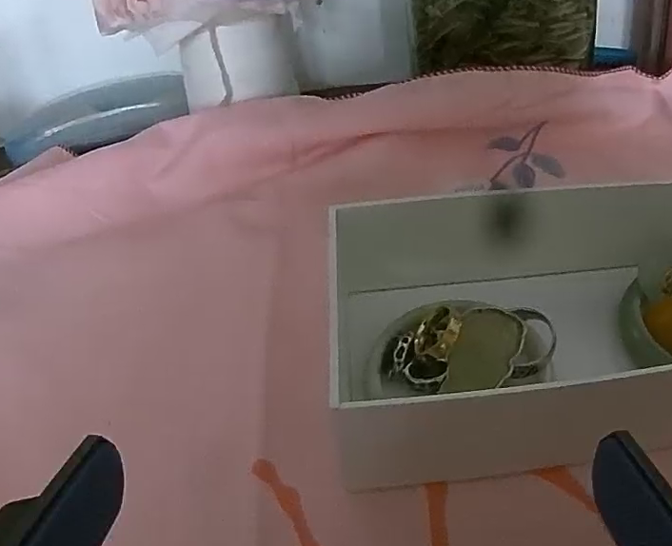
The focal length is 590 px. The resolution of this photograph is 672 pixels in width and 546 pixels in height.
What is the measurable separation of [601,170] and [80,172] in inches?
11.70

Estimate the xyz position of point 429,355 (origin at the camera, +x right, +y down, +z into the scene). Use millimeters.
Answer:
(33, 29, 203)

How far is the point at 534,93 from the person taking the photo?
297 mm

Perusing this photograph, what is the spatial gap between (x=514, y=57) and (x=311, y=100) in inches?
4.82

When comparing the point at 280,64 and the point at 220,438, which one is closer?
the point at 220,438

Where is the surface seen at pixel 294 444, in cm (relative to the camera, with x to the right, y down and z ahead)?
(-1.5, 5.9, 19.7)

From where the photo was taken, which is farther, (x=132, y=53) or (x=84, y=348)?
(x=132, y=53)

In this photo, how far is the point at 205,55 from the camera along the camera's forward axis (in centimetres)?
31.8

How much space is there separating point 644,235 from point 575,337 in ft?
0.191

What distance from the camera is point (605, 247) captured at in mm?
232

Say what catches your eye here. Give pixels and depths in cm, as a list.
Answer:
- pink cloth (168, 311): 25.3 cm
- white box (565, 418): 15.8 cm

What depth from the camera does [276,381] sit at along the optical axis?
8.58 inches

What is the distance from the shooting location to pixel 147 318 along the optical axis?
0.826 ft

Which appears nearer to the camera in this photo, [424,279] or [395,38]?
[424,279]

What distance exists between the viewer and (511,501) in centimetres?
17.1

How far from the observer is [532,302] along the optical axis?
0.761 feet

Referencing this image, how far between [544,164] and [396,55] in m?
0.158

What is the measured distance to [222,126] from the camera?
0.316m
